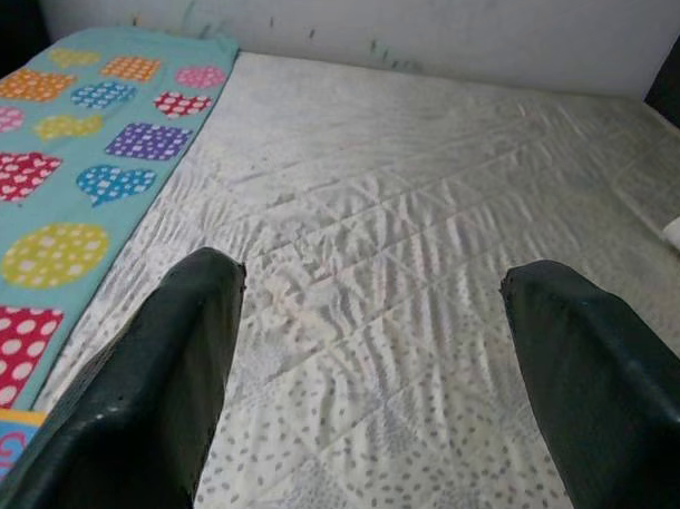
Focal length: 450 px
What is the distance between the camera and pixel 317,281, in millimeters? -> ~617 millimeters.
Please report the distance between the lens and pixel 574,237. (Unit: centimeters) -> ~77.2 centimeters.
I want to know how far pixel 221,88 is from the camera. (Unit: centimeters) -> ~105.0 centimeters.
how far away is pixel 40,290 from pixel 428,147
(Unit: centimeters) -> ~73.5 centimeters.
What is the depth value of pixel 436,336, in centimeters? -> ~56.8 centimeters.
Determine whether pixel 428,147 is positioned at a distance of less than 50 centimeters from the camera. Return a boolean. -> False
